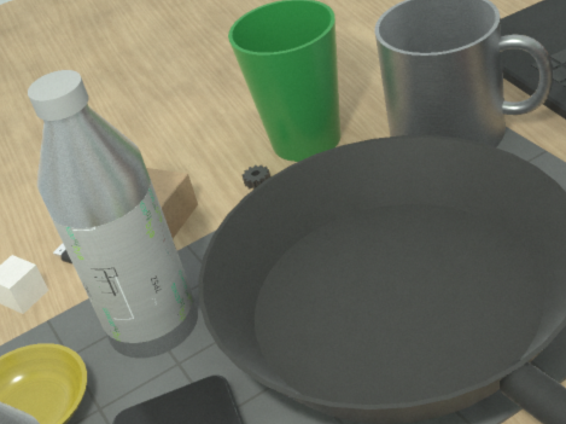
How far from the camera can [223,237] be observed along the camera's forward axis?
617mm

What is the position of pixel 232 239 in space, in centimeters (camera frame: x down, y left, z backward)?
(1.9, 3.4, -62.1)

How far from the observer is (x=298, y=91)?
68.7cm

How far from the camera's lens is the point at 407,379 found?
1.779 feet

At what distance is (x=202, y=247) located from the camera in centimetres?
67.7

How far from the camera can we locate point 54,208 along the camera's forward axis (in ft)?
1.739

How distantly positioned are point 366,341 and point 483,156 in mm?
157

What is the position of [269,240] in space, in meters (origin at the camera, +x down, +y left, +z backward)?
(0.020, 0.009, -0.642)

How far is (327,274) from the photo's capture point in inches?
24.53

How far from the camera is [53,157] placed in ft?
1.696

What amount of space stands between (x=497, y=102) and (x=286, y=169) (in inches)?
6.52

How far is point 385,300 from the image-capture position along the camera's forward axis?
59.5cm

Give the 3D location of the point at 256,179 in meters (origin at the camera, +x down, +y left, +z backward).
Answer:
(-0.025, 0.021, -0.719)

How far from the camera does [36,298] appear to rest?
2.201ft
